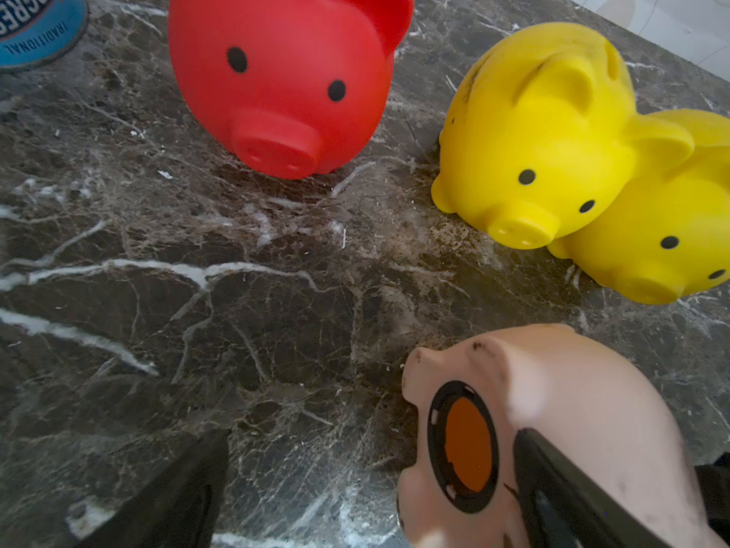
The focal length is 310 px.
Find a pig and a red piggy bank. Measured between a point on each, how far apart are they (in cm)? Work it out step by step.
Pig: at (547, 139), depth: about 14.1 cm
Red piggy bank: at (285, 66), depth: about 11.1 cm
Gap in the image plane: about 11.3 cm
Depth gap = 14.1 - 11.1 = 3.0 cm
Distance = sqrt(gap in the image plane^2 + depth gap^2) = sqrt(11.3^2 + 3.0^2) = 11.7 cm
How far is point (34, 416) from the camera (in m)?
0.128
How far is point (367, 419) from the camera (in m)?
0.168
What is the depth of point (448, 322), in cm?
19.9
